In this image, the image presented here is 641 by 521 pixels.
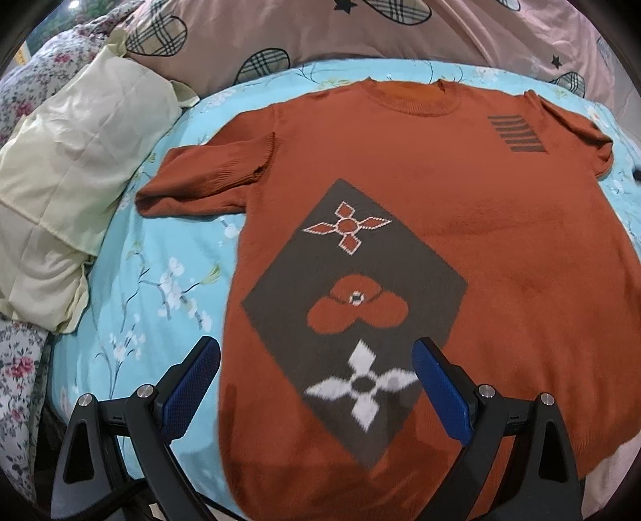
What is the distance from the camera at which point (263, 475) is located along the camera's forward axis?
0.106 meters

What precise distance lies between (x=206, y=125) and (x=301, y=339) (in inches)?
14.08

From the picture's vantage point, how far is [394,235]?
0.565ft

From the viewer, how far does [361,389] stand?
0.407ft

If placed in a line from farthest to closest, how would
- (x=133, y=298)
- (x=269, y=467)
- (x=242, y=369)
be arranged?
(x=133, y=298)
(x=242, y=369)
(x=269, y=467)

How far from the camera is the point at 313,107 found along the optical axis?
26.4 centimetres

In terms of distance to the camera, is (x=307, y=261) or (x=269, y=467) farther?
(x=307, y=261)

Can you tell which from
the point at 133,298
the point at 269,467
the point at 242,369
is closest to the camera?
the point at 269,467

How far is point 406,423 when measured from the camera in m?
0.110

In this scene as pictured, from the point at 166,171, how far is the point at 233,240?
0.166 meters

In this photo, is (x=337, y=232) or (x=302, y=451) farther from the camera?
(x=337, y=232)

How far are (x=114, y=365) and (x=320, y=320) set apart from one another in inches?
8.39

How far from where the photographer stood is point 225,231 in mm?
208

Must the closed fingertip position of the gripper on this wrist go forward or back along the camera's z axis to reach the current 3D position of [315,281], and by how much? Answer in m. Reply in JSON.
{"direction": "forward", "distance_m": 0.032}

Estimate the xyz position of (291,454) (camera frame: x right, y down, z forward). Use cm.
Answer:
(-1.4, 10.2, 11.1)

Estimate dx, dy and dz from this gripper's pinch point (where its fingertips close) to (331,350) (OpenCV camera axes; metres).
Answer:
(0.009, 0.010, 0.007)

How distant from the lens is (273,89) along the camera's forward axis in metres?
0.331

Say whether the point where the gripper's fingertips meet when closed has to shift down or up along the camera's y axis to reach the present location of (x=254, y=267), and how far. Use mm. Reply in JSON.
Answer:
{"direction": "up", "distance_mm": 38}

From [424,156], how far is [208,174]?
0.735 feet

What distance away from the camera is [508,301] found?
0.456ft

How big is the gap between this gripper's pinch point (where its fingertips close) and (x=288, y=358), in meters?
0.025

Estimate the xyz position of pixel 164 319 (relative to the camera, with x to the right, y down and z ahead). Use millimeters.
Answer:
(-127, 39, 178)

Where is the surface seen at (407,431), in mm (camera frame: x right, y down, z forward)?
(49, 86, 108)

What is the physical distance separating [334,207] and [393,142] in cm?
11.3

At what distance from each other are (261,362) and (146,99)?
53.6 centimetres

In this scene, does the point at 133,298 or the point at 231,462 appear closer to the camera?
the point at 231,462

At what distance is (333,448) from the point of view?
0.110m
